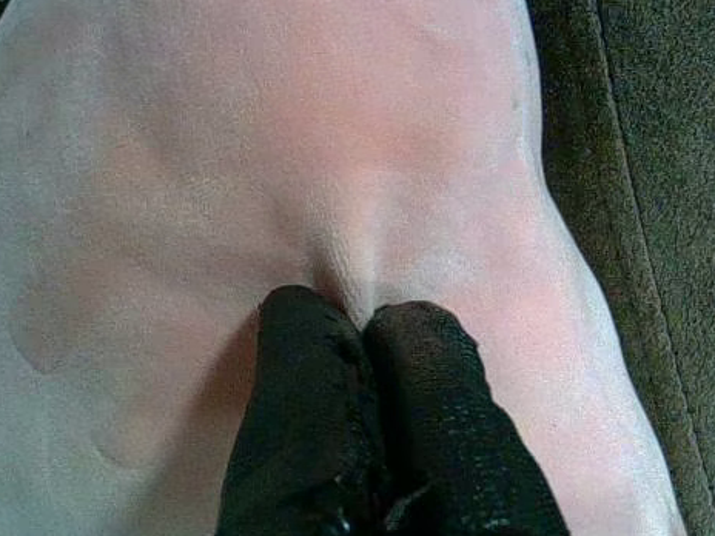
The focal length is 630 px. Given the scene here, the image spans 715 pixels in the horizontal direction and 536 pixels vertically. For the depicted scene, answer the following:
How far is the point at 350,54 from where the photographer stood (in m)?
0.097

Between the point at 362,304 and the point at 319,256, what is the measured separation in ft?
0.034

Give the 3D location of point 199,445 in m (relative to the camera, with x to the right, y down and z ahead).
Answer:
(-0.028, 0.032, 0.110)

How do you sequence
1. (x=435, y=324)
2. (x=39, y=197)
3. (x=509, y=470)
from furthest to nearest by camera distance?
(x=39, y=197) > (x=435, y=324) > (x=509, y=470)

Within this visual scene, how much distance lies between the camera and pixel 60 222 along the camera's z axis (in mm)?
111

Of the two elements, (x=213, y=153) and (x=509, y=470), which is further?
(x=213, y=153)

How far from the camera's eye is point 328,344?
80mm

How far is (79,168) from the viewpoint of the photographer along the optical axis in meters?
0.107

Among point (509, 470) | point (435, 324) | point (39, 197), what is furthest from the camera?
point (39, 197)

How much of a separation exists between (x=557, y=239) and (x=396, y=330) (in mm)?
49

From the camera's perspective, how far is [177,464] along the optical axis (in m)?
0.112

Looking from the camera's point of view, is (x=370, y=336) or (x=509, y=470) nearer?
(x=509, y=470)

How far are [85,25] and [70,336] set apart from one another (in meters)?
0.057

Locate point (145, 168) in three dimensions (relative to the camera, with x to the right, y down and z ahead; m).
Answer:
(-0.036, -0.017, 0.103)

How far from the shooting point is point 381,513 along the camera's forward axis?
0.061 metres

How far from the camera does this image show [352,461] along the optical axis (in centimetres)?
6.0

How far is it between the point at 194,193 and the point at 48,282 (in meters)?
0.038

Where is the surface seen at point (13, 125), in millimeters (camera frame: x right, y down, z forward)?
(-68, -28, 118)

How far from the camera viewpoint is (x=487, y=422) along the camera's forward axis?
0.218ft

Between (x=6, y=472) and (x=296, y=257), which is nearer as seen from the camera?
(x=296, y=257)

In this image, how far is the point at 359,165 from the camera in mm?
100

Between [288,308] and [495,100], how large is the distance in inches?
2.03

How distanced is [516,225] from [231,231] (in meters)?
0.050
